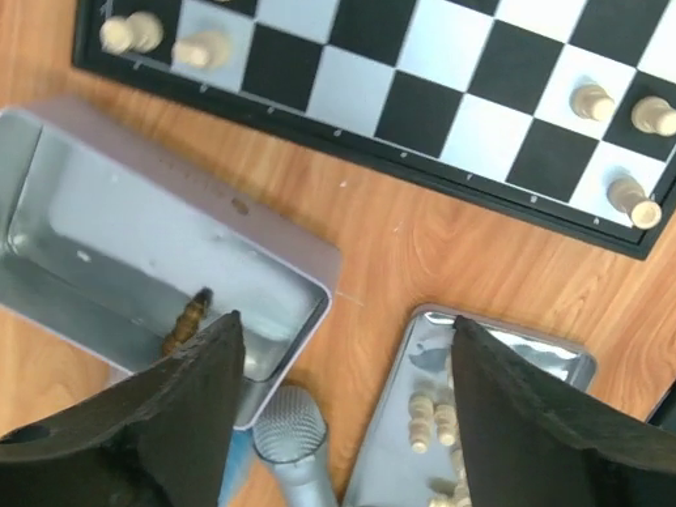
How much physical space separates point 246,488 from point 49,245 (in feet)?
0.733

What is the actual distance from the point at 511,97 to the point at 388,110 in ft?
0.196

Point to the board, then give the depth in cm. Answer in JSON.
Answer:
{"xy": [470, 49], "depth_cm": 26.5}

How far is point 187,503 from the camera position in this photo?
95 millimetres

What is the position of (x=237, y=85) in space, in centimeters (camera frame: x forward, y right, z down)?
(28.6, -5.0, -8.4)

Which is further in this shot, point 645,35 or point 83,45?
point 83,45

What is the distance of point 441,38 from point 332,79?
0.055 metres

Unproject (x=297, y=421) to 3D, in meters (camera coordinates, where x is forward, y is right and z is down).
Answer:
(0.343, -0.024, 0.102)

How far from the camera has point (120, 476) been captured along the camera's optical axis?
0.220ft

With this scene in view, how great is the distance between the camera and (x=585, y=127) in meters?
0.273

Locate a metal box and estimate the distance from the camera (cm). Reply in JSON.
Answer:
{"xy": [38, 222], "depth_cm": 35.3}

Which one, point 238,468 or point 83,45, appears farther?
point 238,468

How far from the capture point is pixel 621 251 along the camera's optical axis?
295 mm

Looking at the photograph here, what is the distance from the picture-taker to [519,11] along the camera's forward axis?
0.256 m

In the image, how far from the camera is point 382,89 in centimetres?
27.8

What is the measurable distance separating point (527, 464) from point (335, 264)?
23.9 cm

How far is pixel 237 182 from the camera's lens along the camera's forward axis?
32.8cm

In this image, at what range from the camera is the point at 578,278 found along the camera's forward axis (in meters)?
0.326

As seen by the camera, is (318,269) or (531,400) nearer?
(531,400)
